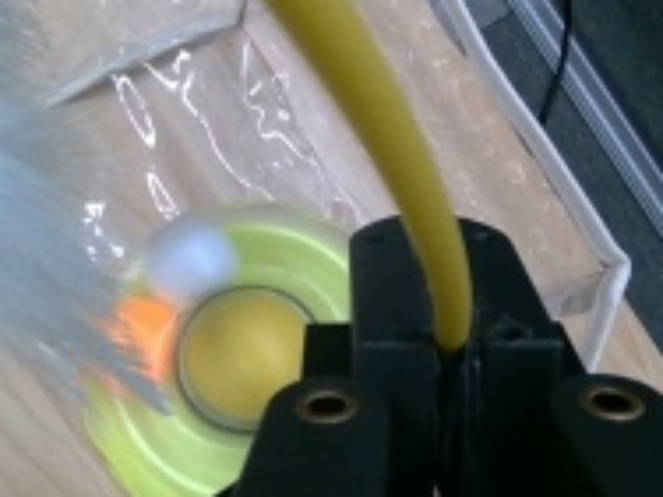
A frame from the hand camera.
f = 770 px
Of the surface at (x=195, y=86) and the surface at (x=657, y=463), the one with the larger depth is the surface at (x=195, y=86).
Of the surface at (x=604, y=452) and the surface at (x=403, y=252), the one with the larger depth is the surface at (x=403, y=252).
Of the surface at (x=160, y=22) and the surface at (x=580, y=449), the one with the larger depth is the surface at (x=160, y=22).
